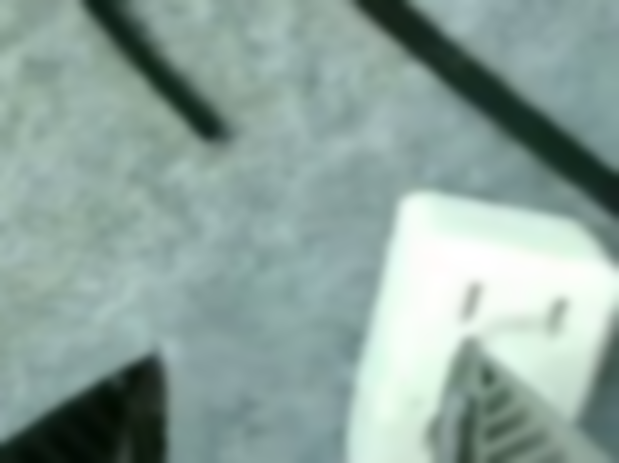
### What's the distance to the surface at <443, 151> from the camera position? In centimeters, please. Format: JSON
{"value_cm": 15.9}

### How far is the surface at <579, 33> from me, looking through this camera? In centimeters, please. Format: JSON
{"value_cm": 15.4}

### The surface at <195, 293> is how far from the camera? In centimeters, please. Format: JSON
{"value_cm": 16.5}

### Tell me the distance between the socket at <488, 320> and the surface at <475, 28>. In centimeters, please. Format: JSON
{"value_cm": 4.3}

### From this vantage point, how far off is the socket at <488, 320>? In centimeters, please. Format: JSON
{"value_cm": 14.5}

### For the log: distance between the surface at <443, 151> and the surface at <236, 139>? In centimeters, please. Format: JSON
{"value_cm": 3.2}

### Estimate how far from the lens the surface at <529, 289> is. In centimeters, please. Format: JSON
{"value_cm": 14.4}

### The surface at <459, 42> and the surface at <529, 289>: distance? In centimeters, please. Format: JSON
{"value_cm": 3.8}

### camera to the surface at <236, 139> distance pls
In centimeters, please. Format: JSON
{"value_cm": 15.7}

